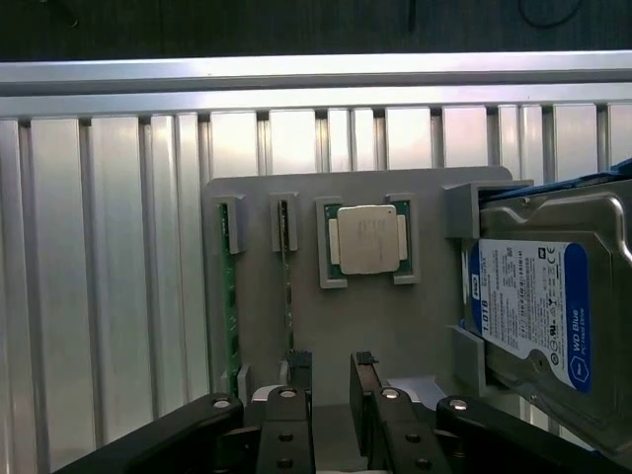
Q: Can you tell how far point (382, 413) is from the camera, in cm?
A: 9.6
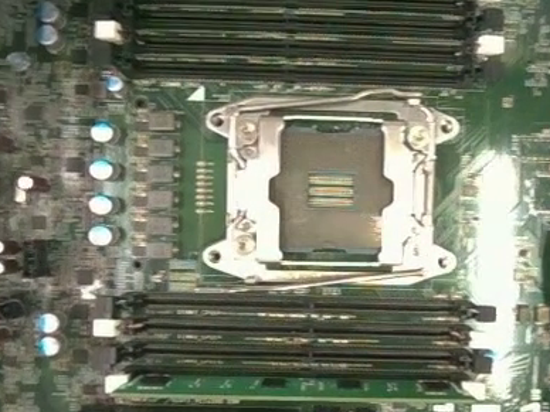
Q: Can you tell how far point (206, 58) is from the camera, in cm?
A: 23.7
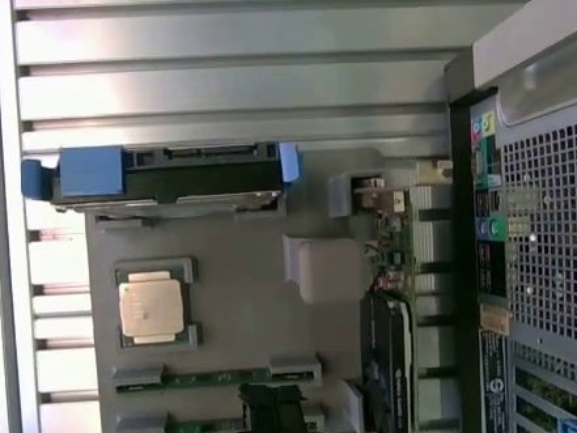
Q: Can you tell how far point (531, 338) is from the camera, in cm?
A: 31.3
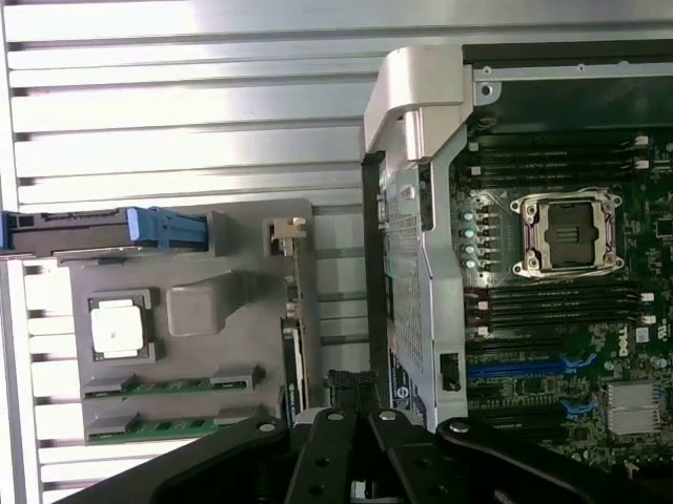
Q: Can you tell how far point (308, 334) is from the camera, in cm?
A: 37.3
